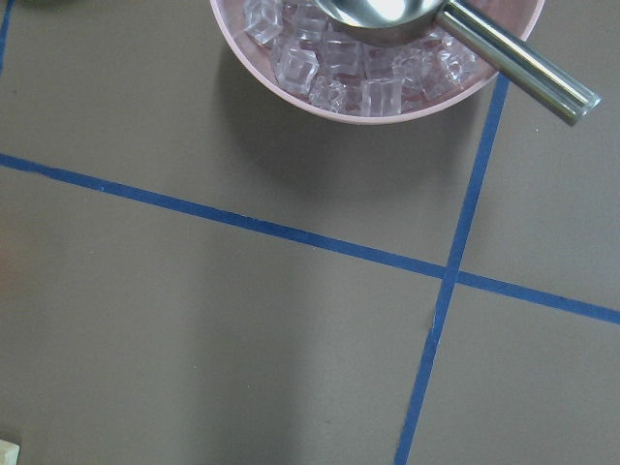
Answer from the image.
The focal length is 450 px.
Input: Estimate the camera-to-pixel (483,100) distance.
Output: Around 0.348 metres
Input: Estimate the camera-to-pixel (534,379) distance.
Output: Around 0.350 metres
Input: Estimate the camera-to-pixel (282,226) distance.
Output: Around 0.358 metres
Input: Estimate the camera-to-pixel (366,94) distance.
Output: Around 0.301 metres
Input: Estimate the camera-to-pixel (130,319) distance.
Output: Around 0.367 metres
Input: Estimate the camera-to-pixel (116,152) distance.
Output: Around 0.365 metres
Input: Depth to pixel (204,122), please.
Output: Around 0.360 metres
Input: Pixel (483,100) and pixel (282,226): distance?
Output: Around 0.186 metres
